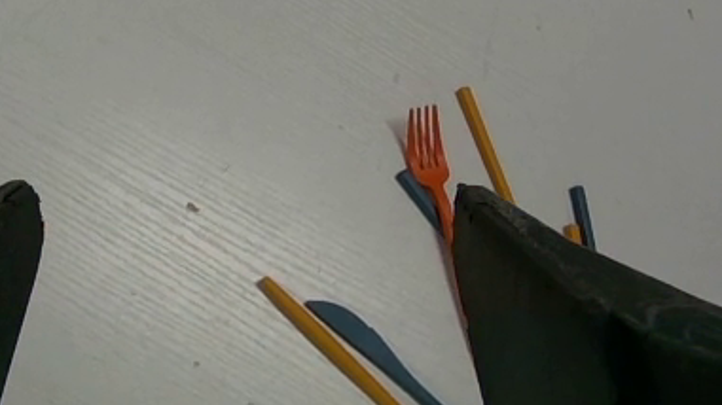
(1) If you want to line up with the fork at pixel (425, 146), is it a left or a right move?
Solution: Right, judging by the image.
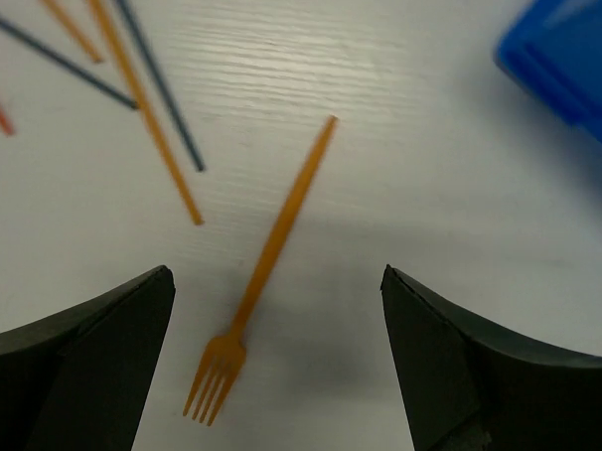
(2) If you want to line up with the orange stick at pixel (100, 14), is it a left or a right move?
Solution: Left, judging by the image.
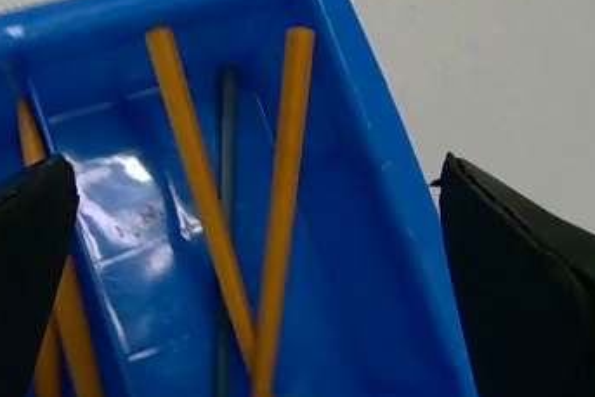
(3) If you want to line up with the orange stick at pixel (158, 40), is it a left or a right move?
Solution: Left, judging by the image.
